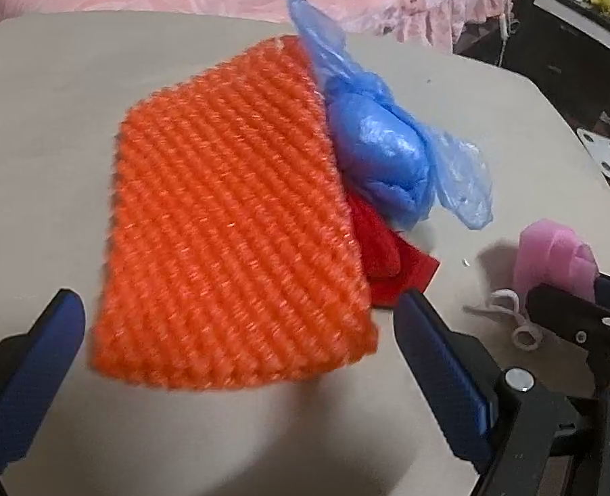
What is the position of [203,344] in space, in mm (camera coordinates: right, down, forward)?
(-32, 32, 131)

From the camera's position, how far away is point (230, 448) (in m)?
0.126

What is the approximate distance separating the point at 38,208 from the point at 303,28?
0.149m

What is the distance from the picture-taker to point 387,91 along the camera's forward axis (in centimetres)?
18.7

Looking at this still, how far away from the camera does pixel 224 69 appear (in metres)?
0.181

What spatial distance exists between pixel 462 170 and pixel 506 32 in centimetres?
160.4

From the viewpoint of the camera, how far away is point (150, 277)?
142 mm

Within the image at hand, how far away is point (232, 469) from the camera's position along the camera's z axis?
0.398 ft

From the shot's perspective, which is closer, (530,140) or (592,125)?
(530,140)

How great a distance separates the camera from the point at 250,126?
0.168 metres

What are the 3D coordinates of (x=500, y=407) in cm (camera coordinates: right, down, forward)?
(4.2, 3.4, 7.6)

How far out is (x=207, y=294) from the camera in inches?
5.50

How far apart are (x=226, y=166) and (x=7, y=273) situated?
10.7 cm

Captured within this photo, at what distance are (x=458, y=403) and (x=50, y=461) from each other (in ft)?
0.404

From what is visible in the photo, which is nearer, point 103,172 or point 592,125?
point 103,172

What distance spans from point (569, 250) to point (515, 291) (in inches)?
1.45

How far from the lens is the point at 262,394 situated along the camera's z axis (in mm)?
141

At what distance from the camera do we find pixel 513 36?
1475mm

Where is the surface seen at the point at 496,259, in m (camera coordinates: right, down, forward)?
(0.101, 0.009, 0.202)

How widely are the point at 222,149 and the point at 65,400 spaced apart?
0.117 meters

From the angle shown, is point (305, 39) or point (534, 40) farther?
point (534, 40)

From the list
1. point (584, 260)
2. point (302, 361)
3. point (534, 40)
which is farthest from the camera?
point (534, 40)

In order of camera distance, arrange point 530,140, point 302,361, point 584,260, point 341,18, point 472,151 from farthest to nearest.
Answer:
point 341,18, point 530,140, point 472,151, point 584,260, point 302,361
